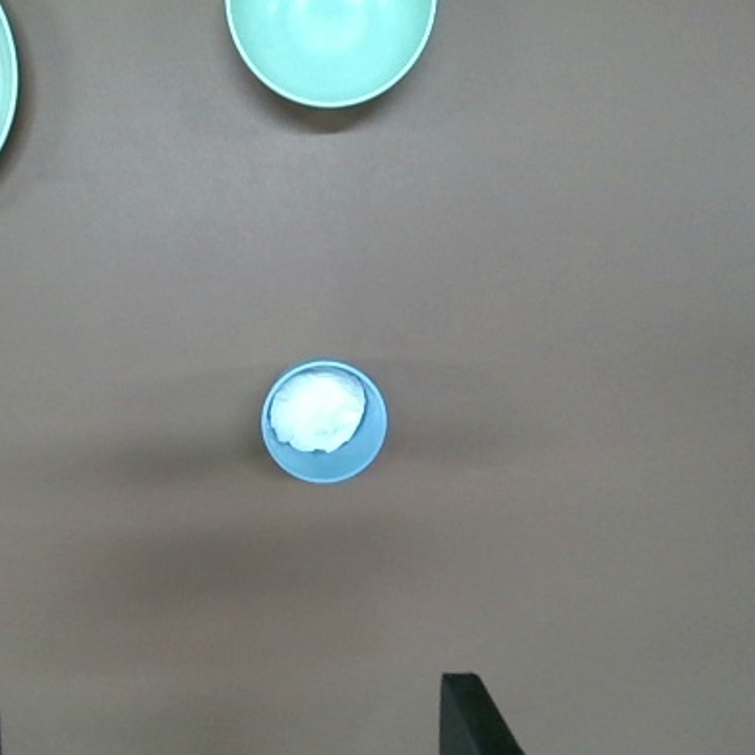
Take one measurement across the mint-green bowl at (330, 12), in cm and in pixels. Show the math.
Physical span ≈ 13.1 cm
Opposite edges: (229, 21), (432, 21)
Span in the image = 432 − 229 = 203 px
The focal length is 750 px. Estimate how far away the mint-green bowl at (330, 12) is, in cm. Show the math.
Depth = focal length × physical span ÷ span in the image = 750 × 13.1 ÷ 203 = 48.4 cm
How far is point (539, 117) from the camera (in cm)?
54.0
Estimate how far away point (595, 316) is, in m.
0.567
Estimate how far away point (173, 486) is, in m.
0.585
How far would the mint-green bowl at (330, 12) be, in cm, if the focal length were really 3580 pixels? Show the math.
Depth = focal length × physical span ÷ span in the image = 3580 × 13.1 ÷ 203 = 231.0 cm
